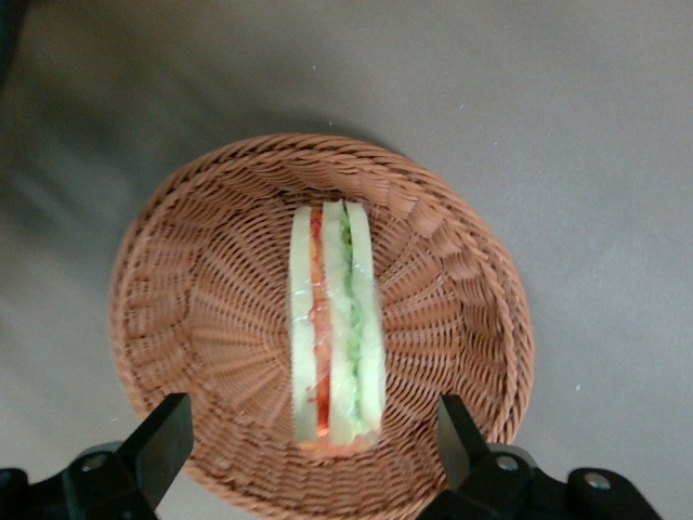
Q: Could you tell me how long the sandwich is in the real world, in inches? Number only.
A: 5.9
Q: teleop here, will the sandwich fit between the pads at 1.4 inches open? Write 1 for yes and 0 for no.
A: 0
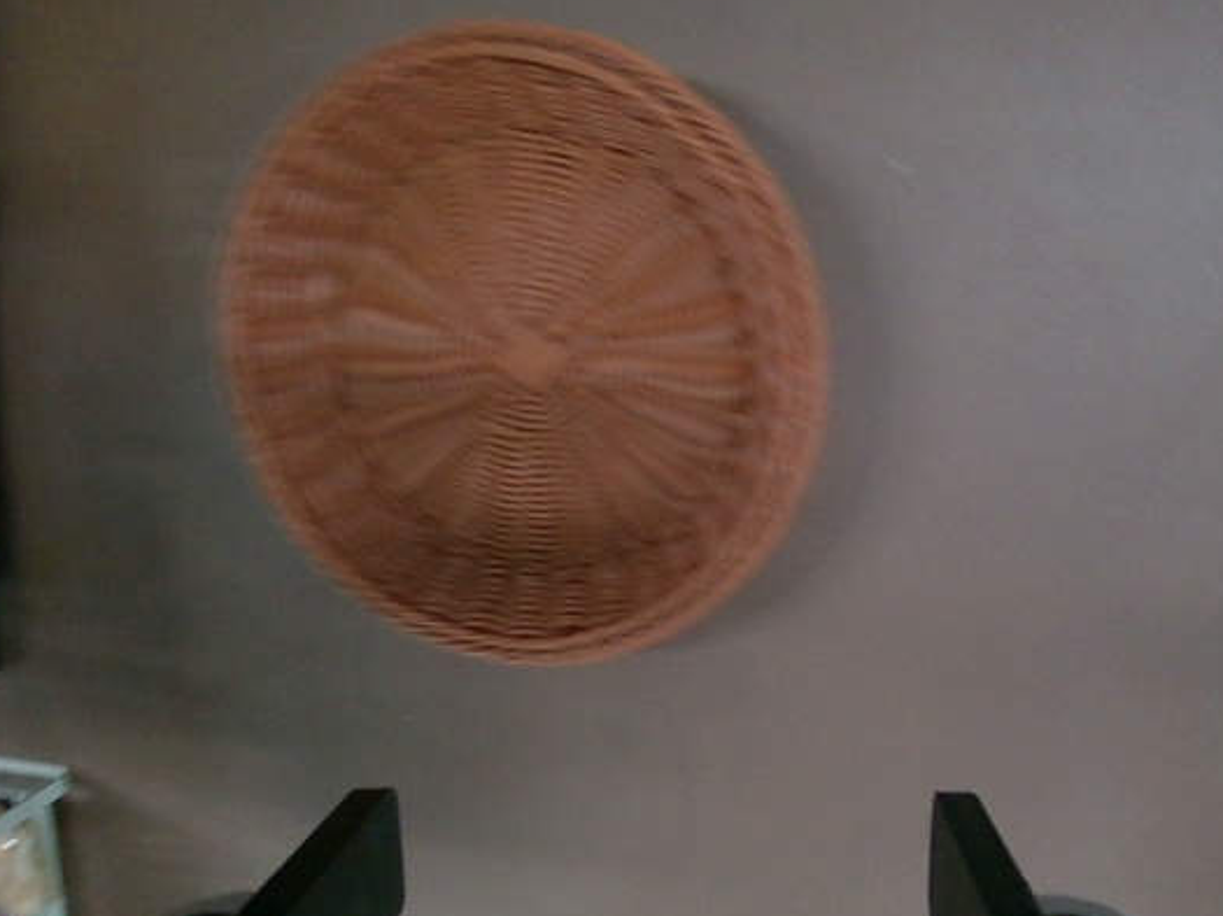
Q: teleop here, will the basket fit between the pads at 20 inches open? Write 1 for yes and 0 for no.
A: 1
